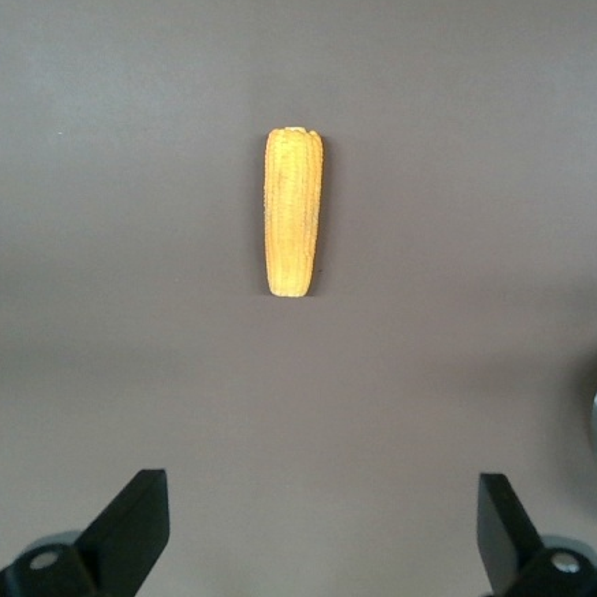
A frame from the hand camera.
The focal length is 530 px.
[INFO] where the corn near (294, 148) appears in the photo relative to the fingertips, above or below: Above
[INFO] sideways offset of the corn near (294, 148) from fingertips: Left: 4.6 centimetres
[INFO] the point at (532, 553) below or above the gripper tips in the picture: Below
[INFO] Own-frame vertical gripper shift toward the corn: Up
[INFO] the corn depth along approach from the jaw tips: 31.6 centimetres
